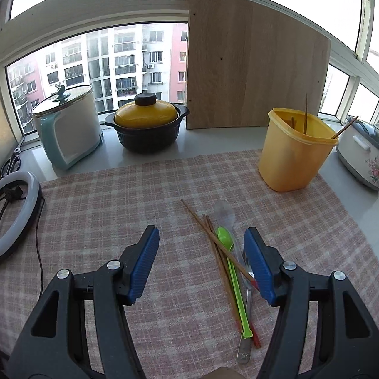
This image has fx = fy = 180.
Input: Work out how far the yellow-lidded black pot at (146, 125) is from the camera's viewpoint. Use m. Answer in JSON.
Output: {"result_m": 0.348}
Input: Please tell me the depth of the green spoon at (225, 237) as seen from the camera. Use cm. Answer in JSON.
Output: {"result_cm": 26.4}
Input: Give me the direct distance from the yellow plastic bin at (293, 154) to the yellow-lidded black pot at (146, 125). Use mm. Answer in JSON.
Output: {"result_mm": 286}
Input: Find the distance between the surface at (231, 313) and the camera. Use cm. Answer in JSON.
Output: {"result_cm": 19.1}
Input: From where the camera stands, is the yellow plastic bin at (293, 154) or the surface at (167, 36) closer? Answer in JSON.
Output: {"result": "yellow plastic bin at (293, 154)"}
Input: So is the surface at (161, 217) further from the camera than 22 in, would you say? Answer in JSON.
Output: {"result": false}
